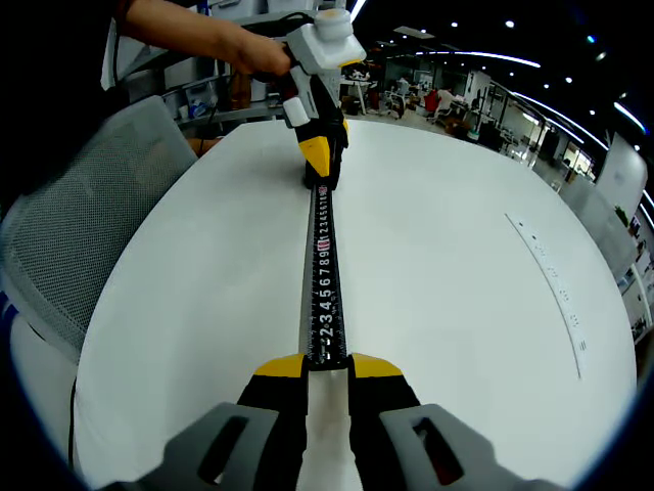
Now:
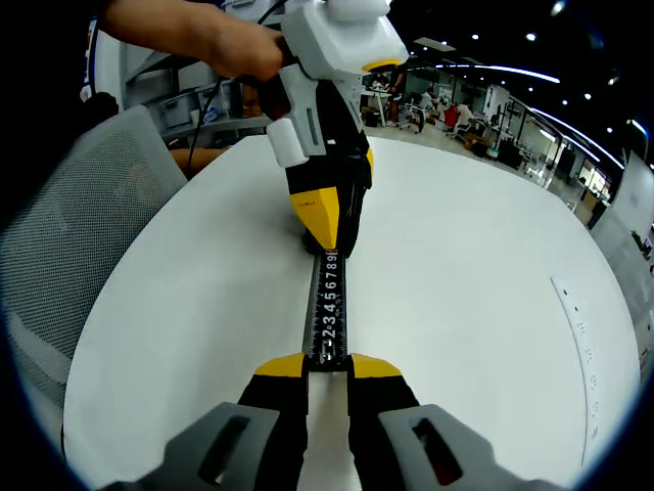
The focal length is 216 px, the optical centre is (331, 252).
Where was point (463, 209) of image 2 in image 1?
[424, 166]
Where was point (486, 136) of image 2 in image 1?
[467, 120]
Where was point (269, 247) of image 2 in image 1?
[277, 189]
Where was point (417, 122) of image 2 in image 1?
[397, 108]
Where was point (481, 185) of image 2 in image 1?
[445, 152]
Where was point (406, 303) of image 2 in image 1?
[376, 214]
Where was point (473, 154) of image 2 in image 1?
[454, 137]
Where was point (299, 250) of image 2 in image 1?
[299, 189]
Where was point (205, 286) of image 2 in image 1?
[232, 214]
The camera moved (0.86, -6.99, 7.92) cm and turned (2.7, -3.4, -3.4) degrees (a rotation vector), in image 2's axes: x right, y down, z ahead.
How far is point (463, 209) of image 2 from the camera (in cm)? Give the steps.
Same point in image 1: (424, 166)
Lens distortion: too large to triangulate
Estimated depth ≈ 27.4 cm
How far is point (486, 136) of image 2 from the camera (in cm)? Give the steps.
Same point in image 1: (467, 120)
Lens distortion: too large to triangulate
Estimated depth ≈ 315.0 cm
